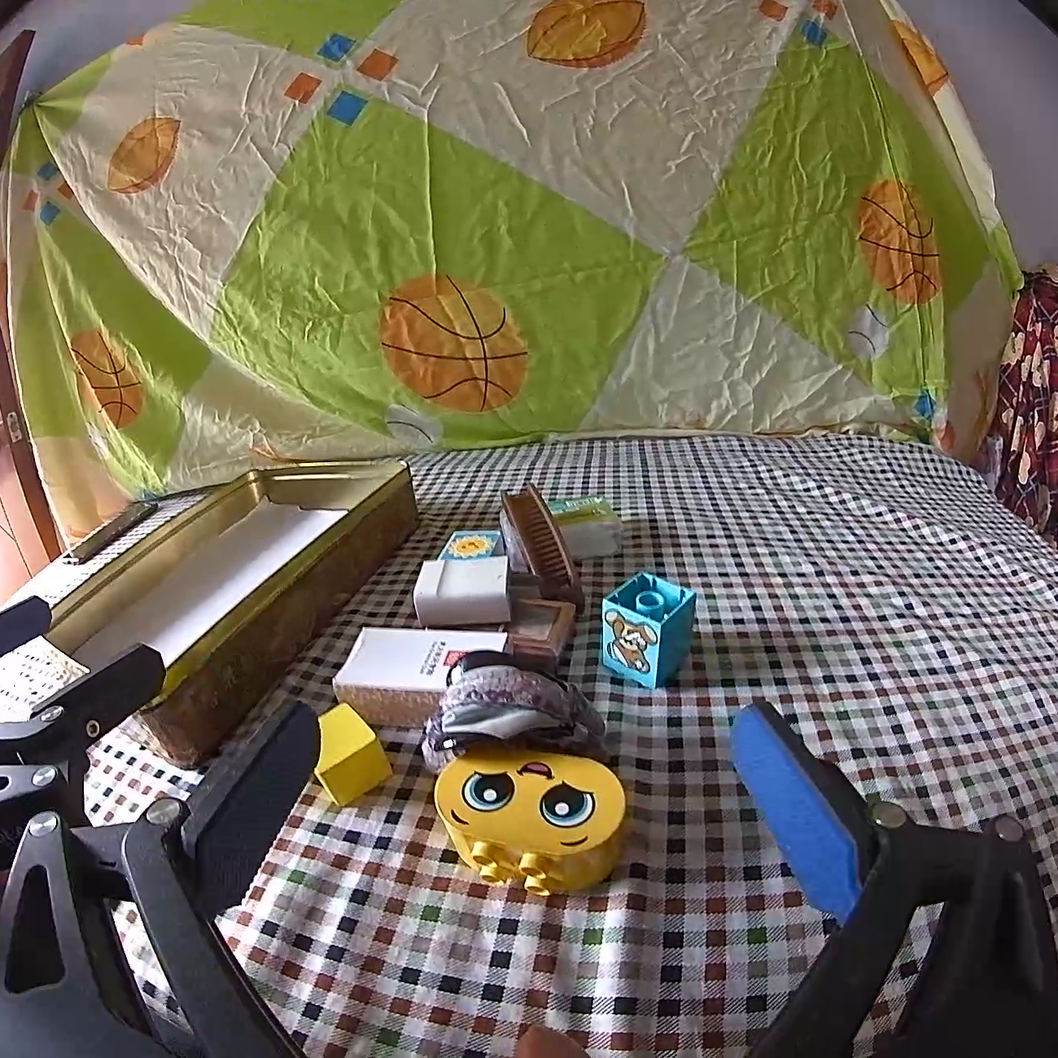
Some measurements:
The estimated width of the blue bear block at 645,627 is 43 millimetres.
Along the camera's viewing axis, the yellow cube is 174 millimetres out.
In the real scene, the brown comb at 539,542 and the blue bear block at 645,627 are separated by 109 millimetres, point to point.
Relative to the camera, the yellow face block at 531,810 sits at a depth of 141 millimetres.
